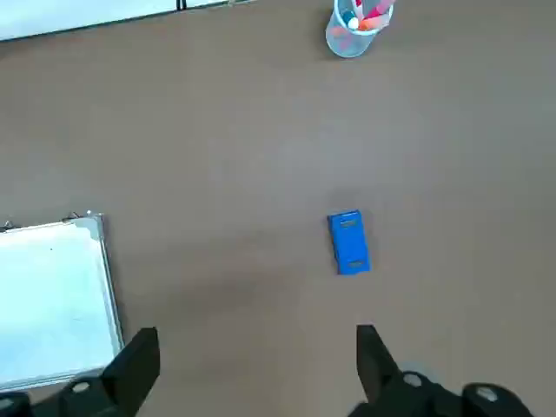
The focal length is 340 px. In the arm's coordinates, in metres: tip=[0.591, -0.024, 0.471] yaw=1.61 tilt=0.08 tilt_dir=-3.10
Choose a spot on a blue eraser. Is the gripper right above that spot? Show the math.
Blue eraser: pixel (346, 226)
Where the gripper would land: (275, 230)
Offset right in the picture: about 0.123 m
Offset up in the picture: about 0.009 m
Picture right, in the arm's axes = (cos(yaw), sin(yaw)) = (cos(1.61), sin(1.61)) = (-0.039, 0.999)
Picture up, in the arm's axes = (-sin(yaw), cos(yaw)) = (-0.999, -0.039)
Move = offset right * picture right + offset up * picture up = 0.123 * (-0.039, 0.999) + 0.009 * (-0.999, -0.039) = (-0.014, 0.123) m
Target = tip + move = (0.591, -0.024) + (-0.014, 0.123) = (0.577, 0.099) m
Distance to move = sqrt((-0.014)^2 + 0.123^2) = 0.124 m
Lined up (within 0.02 m)? 0.124 >= 0.02, so no
